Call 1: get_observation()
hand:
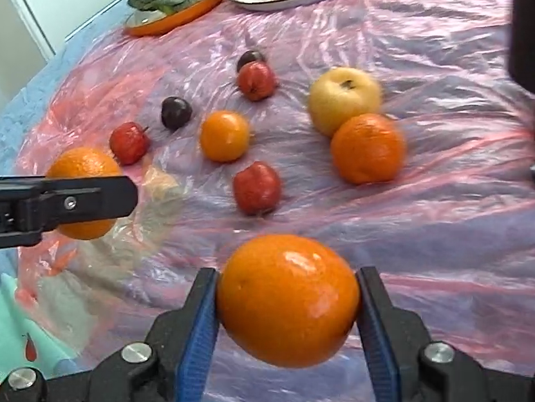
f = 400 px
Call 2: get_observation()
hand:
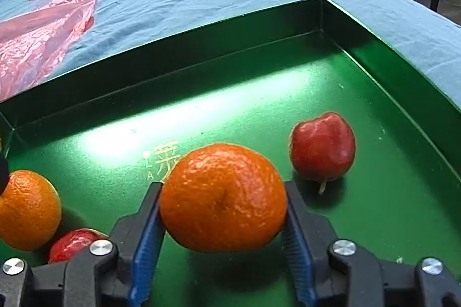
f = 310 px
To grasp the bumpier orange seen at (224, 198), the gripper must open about 0.042 m.
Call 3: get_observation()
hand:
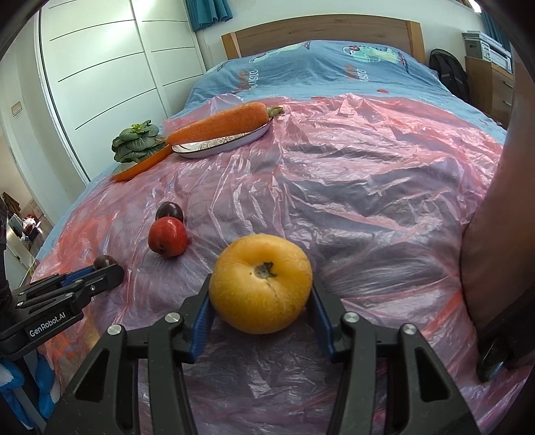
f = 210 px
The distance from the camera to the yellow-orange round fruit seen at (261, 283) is 0.086 m.
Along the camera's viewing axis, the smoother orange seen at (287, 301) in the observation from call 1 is 0.096 m out.
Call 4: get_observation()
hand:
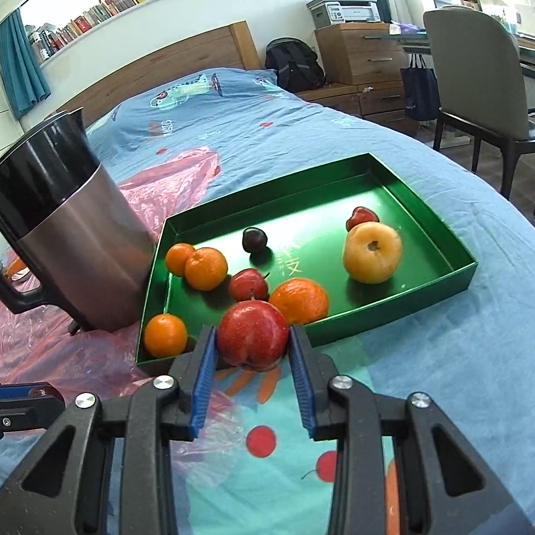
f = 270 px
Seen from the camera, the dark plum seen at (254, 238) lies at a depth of 0.280 m.
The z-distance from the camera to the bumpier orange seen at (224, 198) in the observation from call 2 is 0.089 m.
